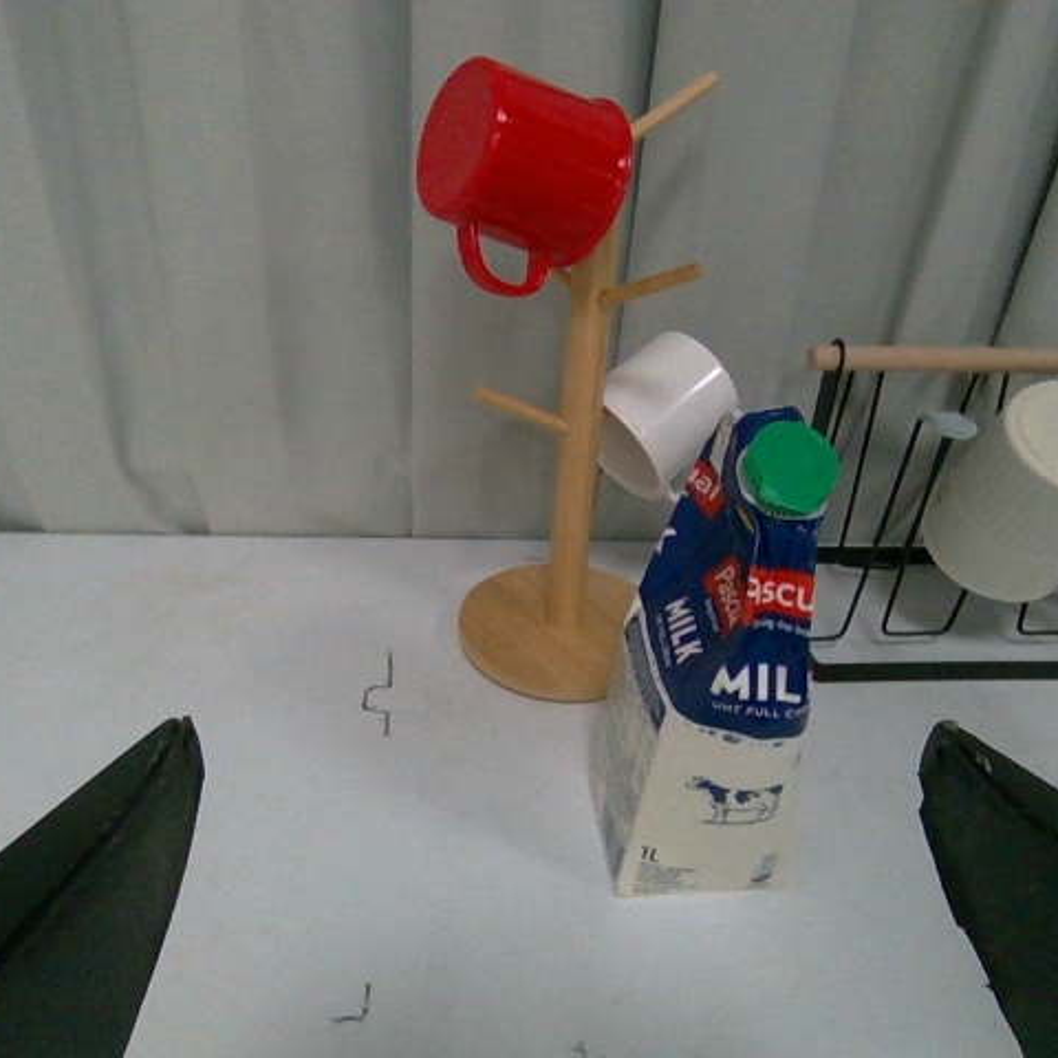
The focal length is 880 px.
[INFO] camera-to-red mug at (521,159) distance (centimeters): 34.4
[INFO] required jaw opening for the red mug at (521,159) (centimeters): 8.8
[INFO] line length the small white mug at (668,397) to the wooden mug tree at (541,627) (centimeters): 15.2
